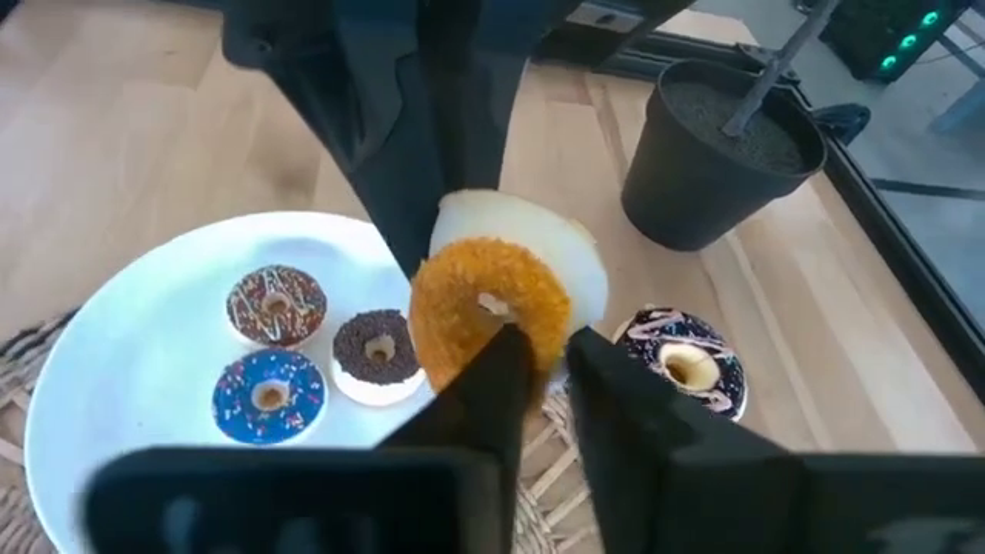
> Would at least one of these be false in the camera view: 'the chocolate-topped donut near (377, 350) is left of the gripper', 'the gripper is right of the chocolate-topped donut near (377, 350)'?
no
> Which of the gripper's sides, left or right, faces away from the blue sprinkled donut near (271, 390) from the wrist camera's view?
right
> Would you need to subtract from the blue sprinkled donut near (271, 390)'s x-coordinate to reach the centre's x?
no
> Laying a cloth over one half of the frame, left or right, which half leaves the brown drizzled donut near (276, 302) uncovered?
right
